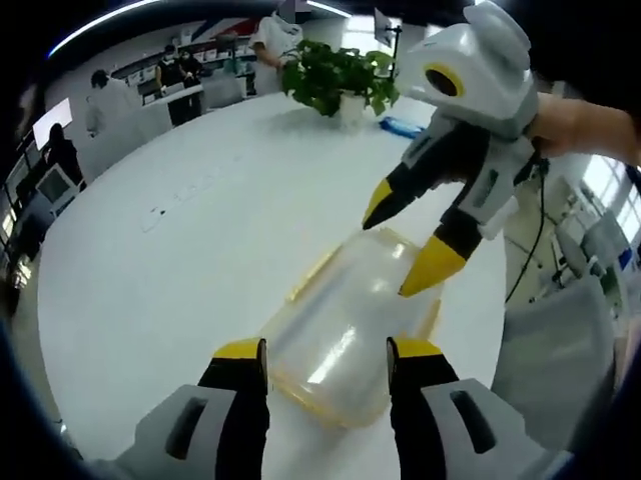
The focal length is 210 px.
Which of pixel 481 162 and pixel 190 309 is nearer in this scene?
pixel 481 162

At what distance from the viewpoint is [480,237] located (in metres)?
0.11

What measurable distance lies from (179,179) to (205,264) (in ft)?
0.89

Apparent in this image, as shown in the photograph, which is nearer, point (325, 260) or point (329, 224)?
point (325, 260)

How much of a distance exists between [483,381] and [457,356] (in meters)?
0.06

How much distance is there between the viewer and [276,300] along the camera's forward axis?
23.1 centimetres

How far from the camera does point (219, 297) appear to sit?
8.82 inches

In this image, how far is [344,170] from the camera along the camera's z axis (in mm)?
425

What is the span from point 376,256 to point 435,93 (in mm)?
216

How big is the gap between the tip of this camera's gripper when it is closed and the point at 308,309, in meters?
0.11

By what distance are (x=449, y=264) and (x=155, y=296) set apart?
1.059 ft

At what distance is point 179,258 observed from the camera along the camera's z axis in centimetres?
25.2

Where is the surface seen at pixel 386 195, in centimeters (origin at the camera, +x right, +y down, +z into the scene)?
(5.2, -3.9, 17.9)

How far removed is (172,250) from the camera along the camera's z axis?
0.848 ft

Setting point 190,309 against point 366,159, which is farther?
point 366,159

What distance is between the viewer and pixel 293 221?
31.5 centimetres

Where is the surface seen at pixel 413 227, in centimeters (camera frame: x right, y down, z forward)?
(14.1, -2.1, 32.8)

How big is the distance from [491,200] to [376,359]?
184mm

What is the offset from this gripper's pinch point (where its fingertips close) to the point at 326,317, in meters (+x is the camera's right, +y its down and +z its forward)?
(0.002, 0.035, 0.099)

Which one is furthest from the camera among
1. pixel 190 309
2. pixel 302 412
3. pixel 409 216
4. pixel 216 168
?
pixel 216 168

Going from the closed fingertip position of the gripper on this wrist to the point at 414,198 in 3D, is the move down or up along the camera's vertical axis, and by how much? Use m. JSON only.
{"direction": "up", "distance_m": 0.087}

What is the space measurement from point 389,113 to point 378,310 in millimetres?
918

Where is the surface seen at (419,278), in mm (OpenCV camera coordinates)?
(59, 25, 126)

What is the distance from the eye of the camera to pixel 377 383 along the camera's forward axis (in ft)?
0.58

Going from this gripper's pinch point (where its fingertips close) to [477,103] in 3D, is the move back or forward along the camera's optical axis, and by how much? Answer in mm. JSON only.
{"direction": "back", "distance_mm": 44}

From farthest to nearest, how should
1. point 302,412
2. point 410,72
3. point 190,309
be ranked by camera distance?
point 410,72, point 190,309, point 302,412

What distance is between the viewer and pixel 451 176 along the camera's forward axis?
15.7 centimetres
